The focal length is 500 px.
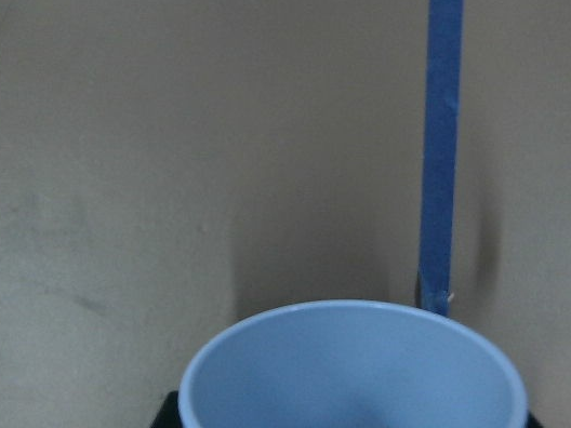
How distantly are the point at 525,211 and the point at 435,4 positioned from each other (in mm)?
66

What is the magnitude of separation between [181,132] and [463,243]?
0.299 ft

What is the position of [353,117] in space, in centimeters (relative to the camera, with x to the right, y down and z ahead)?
(2.0, -2.8, 14.7)

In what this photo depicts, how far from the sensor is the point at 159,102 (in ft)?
0.481

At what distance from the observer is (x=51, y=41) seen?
0.144 m

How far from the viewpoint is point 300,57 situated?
0.473 feet

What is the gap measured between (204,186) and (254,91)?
31mm

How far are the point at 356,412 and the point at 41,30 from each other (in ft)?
0.463

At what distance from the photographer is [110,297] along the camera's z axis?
0.514 ft

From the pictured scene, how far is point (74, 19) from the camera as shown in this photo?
0.143 meters

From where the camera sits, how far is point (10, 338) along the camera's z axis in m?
0.159

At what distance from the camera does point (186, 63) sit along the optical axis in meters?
0.145

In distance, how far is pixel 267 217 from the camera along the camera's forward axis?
0.152 metres

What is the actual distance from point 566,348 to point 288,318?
0.092 meters

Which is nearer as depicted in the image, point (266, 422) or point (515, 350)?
point (266, 422)

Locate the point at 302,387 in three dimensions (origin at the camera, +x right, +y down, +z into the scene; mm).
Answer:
(5, 49, 140)

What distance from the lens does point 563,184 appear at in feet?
0.491

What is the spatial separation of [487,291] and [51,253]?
0.135 metres

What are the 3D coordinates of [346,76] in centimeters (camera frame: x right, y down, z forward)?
(1.8, -4.0, 14.5)
